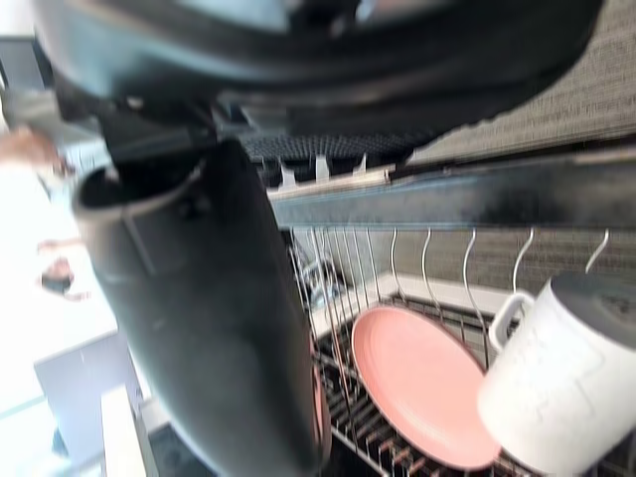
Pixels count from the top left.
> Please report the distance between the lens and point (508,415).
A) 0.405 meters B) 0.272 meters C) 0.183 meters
C
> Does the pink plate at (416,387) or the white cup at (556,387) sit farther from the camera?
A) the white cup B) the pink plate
B
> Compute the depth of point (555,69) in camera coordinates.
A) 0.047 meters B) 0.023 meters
A
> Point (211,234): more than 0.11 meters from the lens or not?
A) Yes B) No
B
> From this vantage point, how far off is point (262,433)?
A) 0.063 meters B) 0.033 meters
A
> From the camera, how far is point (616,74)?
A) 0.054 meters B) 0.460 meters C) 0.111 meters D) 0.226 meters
B
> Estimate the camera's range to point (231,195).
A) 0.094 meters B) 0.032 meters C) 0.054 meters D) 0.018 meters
C
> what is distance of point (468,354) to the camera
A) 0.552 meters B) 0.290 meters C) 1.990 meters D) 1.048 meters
B
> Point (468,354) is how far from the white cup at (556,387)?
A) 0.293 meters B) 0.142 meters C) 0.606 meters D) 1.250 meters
B
